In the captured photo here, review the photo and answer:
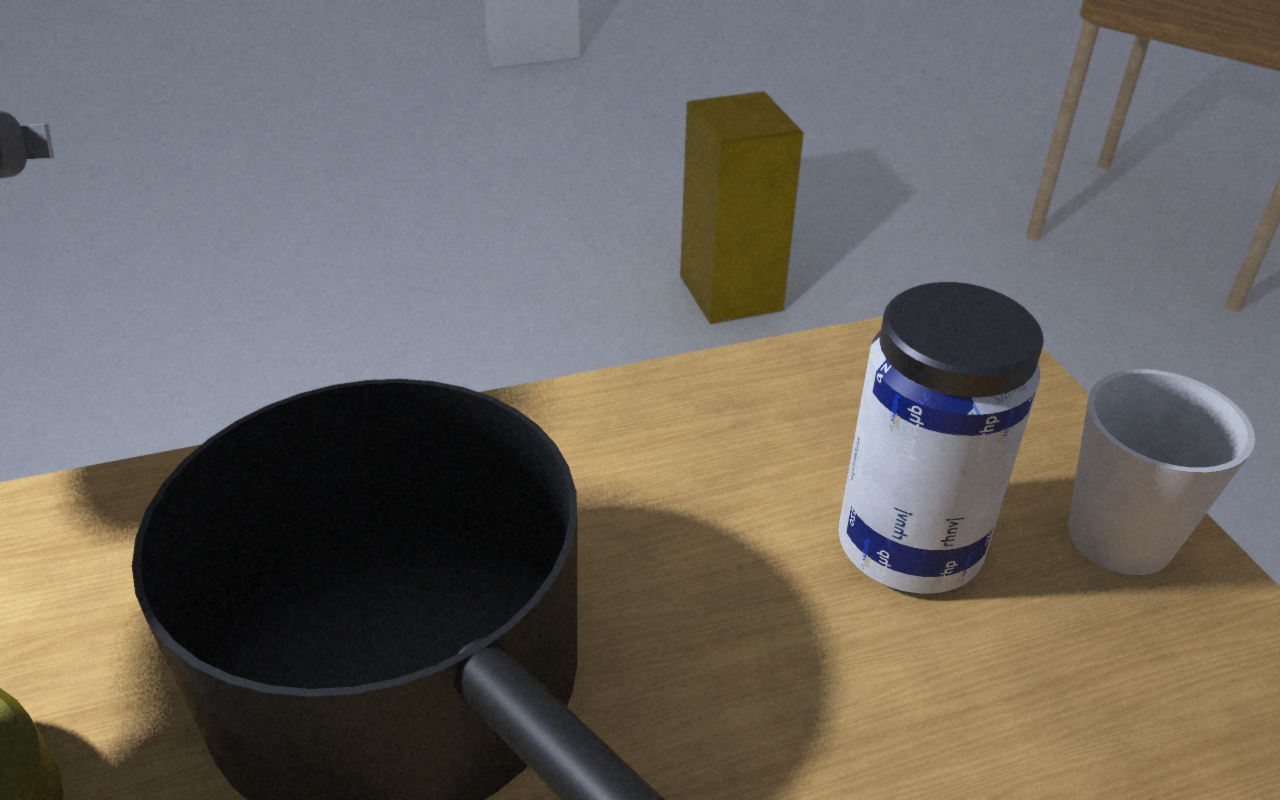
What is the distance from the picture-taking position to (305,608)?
0.514 m

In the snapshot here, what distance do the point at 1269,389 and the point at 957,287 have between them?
1604mm

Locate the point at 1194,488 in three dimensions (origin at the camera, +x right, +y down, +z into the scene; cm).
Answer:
(24.5, 3.9, 48.9)

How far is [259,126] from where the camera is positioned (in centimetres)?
251.4

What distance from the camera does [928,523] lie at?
492mm

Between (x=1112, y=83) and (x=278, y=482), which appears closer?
(x=278, y=482)

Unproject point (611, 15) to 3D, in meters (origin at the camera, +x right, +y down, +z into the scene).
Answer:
(-0.079, -1.062, 3.054)

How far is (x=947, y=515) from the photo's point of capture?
19.22 inches

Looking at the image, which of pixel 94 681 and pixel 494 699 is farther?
pixel 94 681

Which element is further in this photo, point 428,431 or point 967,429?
point 428,431

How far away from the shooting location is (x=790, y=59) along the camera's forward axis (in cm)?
283.4

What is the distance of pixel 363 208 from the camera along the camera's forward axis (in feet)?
7.340

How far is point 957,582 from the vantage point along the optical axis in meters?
0.521

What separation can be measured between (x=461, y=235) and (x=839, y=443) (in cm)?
165.3

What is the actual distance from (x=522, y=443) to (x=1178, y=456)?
0.323 m

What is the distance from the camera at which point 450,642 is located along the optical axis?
500 millimetres

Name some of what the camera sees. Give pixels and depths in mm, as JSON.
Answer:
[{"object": "jar", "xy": [938, 434], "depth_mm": 460}, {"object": "cup", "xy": [1140, 492], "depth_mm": 499}]

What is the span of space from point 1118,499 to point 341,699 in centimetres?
35.4
